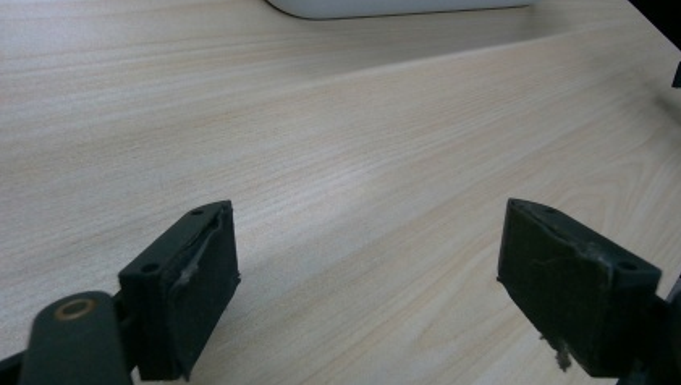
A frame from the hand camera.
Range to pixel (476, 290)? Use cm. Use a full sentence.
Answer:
The range from the camera to pixel (476, 290) is 15.7 cm.
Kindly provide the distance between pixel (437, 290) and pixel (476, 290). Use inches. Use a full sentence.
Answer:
The vector from pixel (437, 290) to pixel (476, 290) has a length of 0.8 in.
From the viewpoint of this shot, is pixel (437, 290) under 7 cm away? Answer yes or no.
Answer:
No
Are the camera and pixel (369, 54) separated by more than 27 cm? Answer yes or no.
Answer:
No
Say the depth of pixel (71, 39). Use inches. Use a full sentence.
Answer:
Measured from the camera, pixel (71, 39) is 5.5 in away.
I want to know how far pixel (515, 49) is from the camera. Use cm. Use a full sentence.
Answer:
Measured from the camera, pixel (515, 49) is 28.5 cm away.
